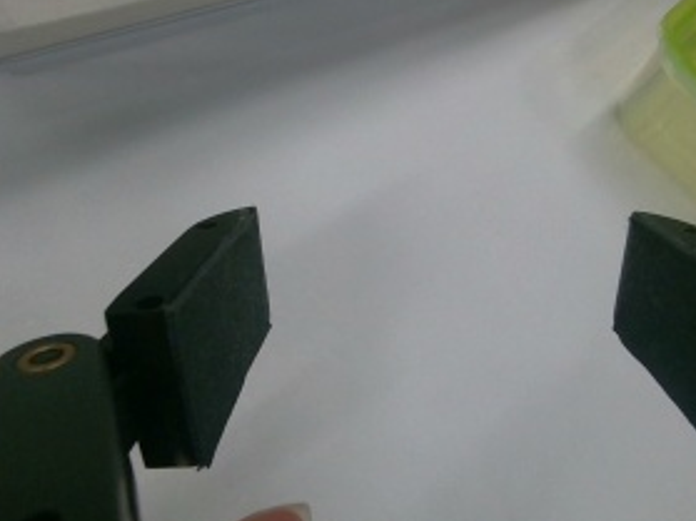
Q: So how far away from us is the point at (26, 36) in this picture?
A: 18.5 centimetres
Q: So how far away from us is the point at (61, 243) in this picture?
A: 17.1 centimetres
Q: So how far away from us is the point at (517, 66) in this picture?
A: 25.3 centimetres
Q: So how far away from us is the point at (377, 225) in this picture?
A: 19.8 centimetres
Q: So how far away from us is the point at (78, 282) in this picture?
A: 16.7 centimetres
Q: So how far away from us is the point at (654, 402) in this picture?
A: 19.3 centimetres
